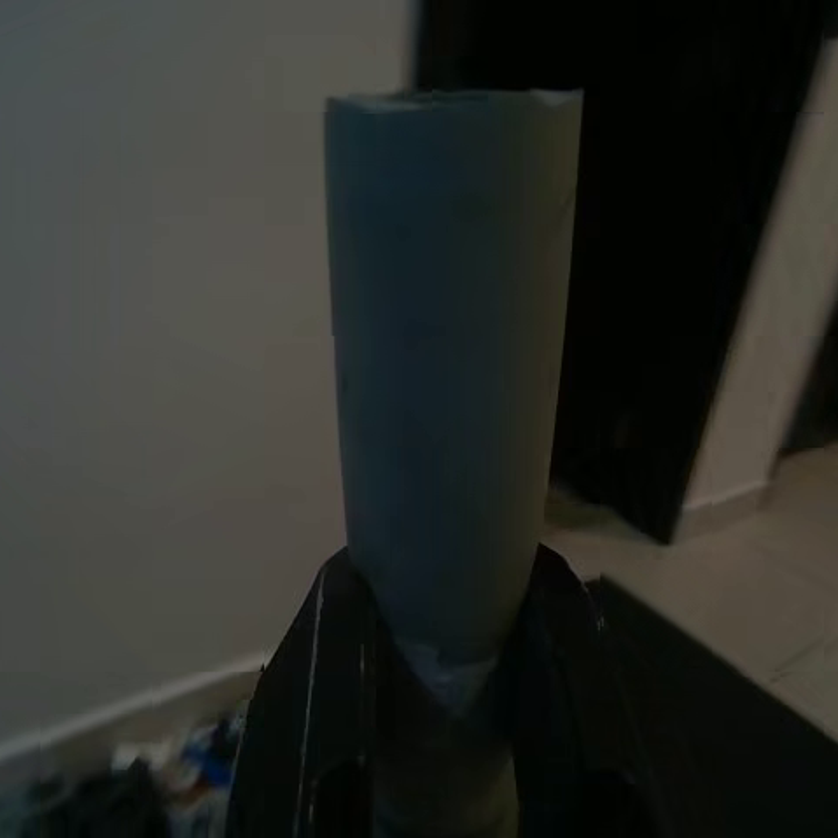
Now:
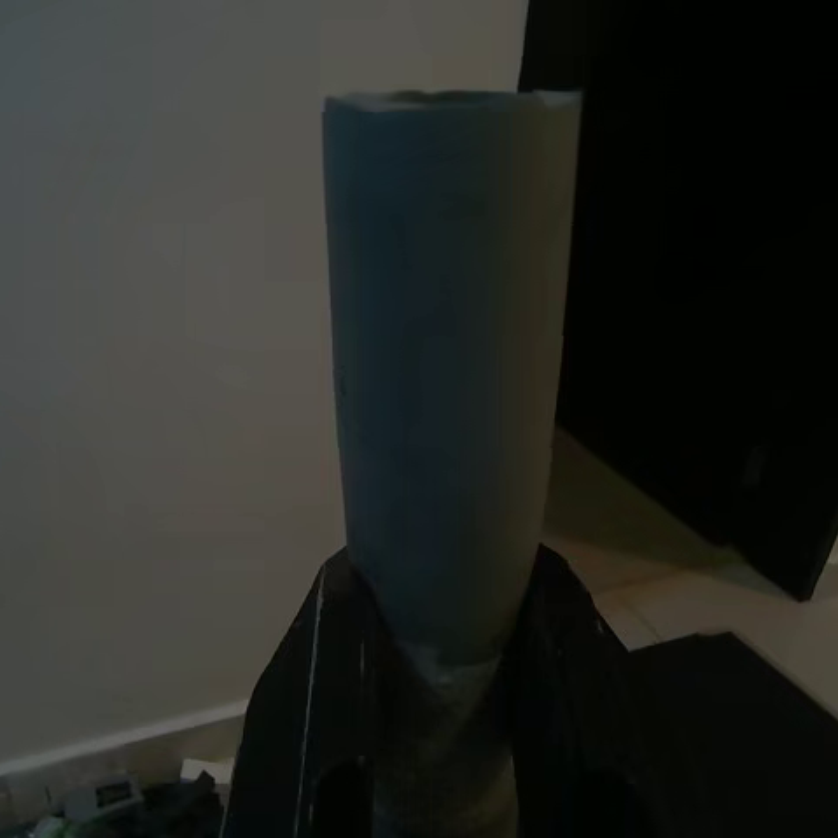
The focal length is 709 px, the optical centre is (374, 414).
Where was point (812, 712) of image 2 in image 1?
[677, 638]
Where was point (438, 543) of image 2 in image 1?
on the gripper
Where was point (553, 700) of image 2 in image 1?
on the gripper
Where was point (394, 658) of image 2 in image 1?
on the gripper
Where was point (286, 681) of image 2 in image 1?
on the gripper
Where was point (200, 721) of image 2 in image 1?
[130, 707]
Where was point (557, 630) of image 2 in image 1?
on the gripper
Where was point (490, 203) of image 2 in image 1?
on the gripper
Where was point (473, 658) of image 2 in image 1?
on the gripper
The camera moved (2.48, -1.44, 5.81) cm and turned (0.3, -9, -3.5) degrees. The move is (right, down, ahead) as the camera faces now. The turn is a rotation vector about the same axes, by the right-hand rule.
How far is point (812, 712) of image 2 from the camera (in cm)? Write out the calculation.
Match in image 1: (677, 638)
Lens distortion: small
With the camera's turn undone = (677, 638) rotated by (-0.3, 9, 3.5) degrees = (804, 684)
Shift in y = 684 − 712 = -28 px
Pixels from centre = 684 − 414 = 270 px
Depth = (focal length × move down − pixels from centre × move ahead) / shift = (709 × (-1.44) − 270 × 5.81) / (-28) = (-1020.96 − 1568.7) / (-28) = -2589.66 / (-28) = 92.5 cm
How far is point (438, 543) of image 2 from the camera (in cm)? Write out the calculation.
Match in image 1: it moves with the camera, so can't triangulate
Depth by eye ≈ 7.2 cm
